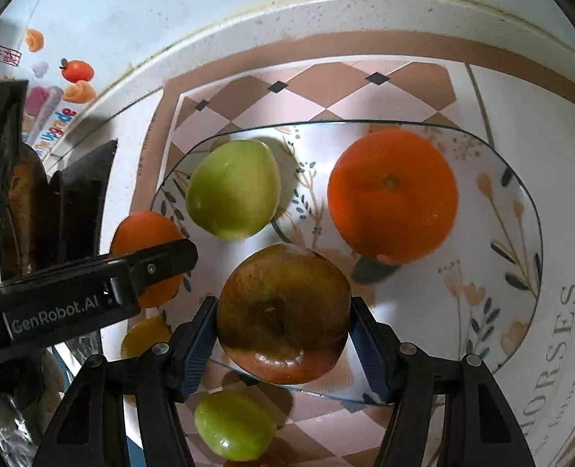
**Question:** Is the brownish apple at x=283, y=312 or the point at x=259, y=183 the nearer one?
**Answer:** brownish apple at x=283, y=312

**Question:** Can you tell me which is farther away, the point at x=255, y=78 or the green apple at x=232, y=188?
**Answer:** point at x=255, y=78

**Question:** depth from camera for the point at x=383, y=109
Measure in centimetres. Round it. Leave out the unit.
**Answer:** 14

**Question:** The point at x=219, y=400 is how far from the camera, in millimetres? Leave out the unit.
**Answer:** 133

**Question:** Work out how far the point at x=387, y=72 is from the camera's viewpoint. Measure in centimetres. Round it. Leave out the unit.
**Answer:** 14

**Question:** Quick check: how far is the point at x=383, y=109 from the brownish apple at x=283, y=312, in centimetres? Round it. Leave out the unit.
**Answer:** 15

